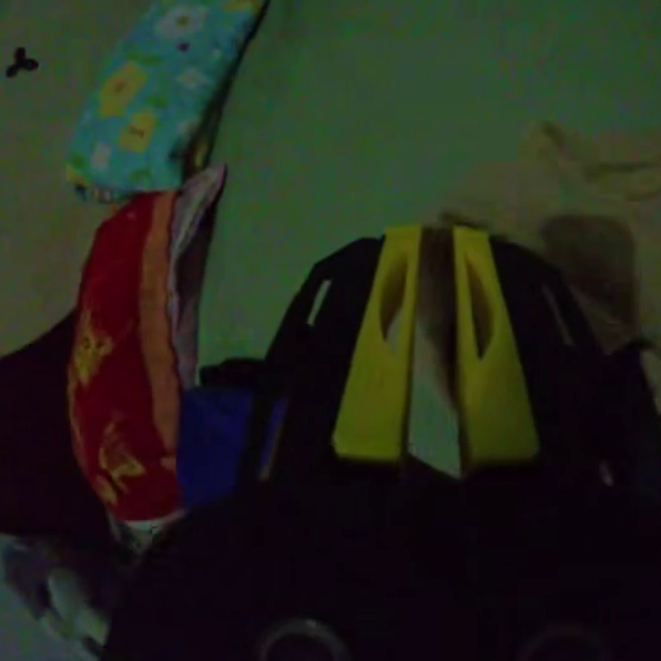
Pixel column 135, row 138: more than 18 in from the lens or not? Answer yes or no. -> yes
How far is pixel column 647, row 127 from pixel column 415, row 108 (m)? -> 0.258 m
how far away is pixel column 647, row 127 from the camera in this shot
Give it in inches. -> 7.2 in
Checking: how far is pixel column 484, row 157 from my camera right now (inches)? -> 11.5 in
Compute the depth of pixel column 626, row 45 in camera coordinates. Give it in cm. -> 18.2 cm
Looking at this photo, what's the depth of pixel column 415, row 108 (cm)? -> 35.1 cm
